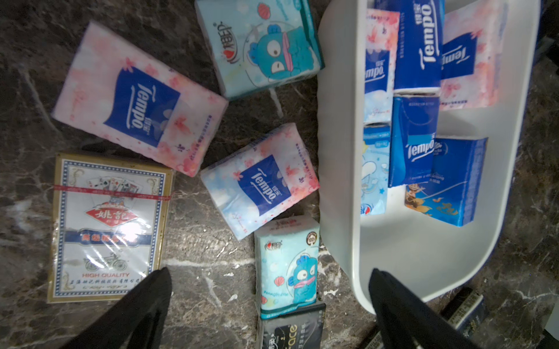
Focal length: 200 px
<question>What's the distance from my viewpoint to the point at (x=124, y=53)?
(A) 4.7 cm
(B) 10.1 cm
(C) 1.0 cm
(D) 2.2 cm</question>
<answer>B</answer>
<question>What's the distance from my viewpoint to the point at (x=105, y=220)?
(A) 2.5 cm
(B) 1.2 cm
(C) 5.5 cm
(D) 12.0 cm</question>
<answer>D</answer>
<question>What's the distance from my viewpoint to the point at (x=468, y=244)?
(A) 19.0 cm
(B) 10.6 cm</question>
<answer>A</answer>
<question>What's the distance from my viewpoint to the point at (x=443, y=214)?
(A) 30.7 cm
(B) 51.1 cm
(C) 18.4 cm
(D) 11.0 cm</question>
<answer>C</answer>
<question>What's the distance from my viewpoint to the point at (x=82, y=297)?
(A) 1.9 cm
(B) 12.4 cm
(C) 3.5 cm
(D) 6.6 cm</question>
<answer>B</answer>
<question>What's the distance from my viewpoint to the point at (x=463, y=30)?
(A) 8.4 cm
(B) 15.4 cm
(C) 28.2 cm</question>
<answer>B</answer>
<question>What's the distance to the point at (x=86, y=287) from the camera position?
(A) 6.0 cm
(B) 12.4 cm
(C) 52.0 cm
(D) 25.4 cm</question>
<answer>B</answer>
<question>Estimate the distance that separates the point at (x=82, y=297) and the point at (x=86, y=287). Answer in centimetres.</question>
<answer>0.7 cm</answer>
